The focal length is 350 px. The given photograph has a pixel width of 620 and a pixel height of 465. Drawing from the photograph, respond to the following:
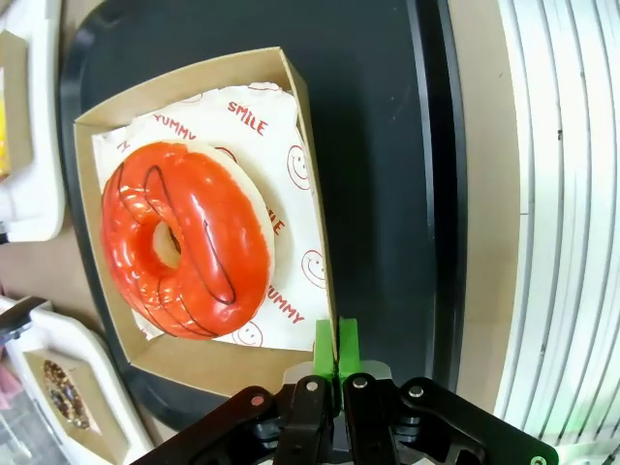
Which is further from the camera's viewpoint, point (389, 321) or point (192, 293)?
point (389, 321)

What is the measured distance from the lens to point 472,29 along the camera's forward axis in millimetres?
133

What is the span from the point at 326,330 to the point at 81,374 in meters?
0.307

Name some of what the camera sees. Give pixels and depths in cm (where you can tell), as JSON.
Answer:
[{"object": "shallow cardboard holder", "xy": [308, 174]}, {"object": "black tray", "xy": [387, 116], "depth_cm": 15.7}]

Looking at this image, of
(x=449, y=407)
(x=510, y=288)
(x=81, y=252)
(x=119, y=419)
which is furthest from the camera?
(x=119, y=419)

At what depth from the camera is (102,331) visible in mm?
278

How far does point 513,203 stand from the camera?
0.154m

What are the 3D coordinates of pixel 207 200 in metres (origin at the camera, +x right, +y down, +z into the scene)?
(-0.042, -0.020, 0.130)

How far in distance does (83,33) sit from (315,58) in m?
0.190

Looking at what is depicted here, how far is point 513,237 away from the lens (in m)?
0.158

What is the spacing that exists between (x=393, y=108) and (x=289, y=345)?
0.436 feet

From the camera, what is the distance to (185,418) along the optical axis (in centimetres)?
26.9

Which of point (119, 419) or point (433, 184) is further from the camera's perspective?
point (119, 419)

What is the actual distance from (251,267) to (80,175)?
0.445ft

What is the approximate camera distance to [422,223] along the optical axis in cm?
16.7

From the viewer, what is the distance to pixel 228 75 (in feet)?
0.457

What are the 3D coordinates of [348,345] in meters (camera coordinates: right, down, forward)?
(0.012, 0.036, 0.128)

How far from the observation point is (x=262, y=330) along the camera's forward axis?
0.186m
